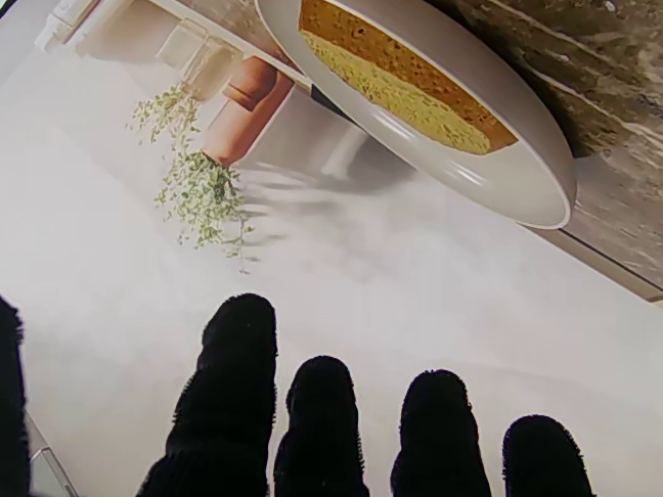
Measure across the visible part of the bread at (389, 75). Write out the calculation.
True span ≈ 15.1 cm
Endpoints: (300, 13), (496, 149)
Span in pixels = √((496 − 300)² + (149 − 13)²) = 239 px
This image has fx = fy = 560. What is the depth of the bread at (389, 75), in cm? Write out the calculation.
Depth = focal length × true span / span in pixels = 560 × 15.1 / 239 = 35.4 cm
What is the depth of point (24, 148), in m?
1.014
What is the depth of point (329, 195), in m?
0.732
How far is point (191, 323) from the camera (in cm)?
79.1
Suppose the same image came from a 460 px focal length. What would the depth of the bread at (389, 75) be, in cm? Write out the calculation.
Depth = focal length × true span / span in pixels = 460 × 15.1 / 239 = 29.1 cm
